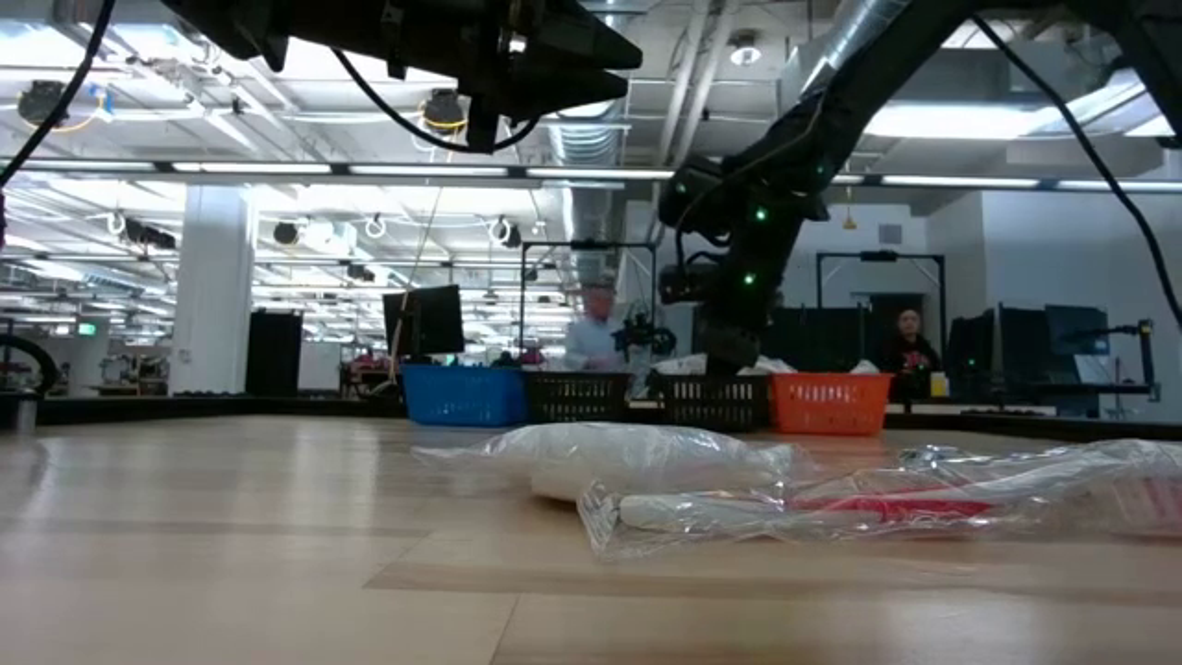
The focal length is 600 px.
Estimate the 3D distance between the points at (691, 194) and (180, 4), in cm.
40.5
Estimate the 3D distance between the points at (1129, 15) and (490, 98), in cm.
45.2
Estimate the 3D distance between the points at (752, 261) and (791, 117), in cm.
12.9
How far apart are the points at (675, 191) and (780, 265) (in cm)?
12.3
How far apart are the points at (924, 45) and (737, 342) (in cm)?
28.8
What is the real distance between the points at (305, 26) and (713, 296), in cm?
38.4
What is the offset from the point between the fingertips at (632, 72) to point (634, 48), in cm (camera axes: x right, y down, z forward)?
0.0, -0.7, -1.7
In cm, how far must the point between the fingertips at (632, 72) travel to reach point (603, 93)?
2.2
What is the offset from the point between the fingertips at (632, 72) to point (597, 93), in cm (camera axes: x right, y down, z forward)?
-2.2, 1.1, 0.5
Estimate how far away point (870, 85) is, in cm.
50.9
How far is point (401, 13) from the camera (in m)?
0.323
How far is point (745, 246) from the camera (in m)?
0.548
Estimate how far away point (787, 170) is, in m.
0.530
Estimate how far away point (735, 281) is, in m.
0.559
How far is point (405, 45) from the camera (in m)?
0.337
